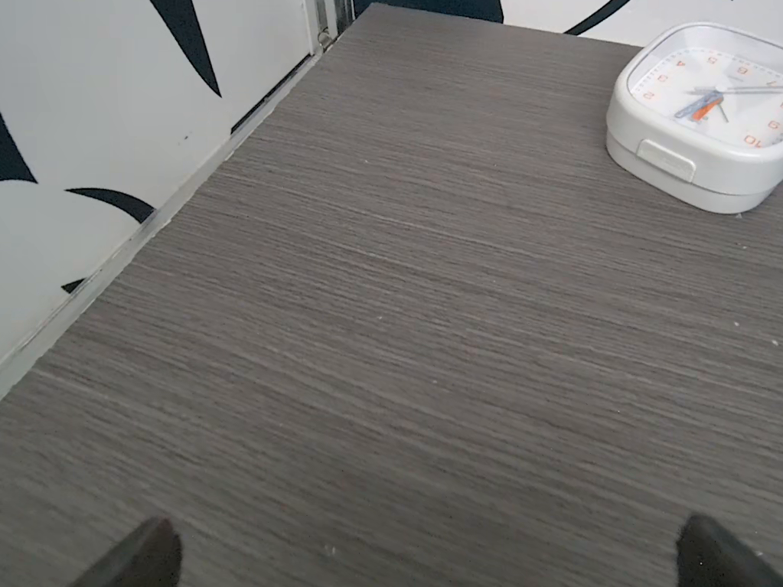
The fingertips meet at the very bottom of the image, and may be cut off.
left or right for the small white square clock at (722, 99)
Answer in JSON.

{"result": "right"}

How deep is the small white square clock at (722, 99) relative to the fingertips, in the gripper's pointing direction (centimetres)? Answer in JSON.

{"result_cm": 20.3}

